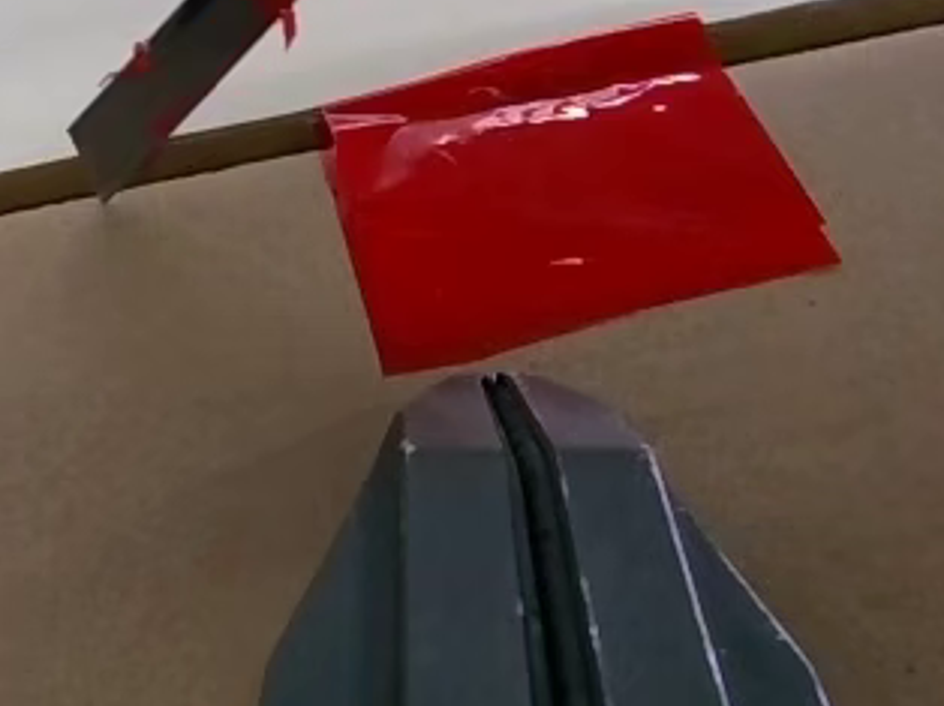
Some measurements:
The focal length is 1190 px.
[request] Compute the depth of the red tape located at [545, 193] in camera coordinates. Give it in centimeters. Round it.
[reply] 12 centimeters
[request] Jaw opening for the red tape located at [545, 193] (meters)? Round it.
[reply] 0.05 meters
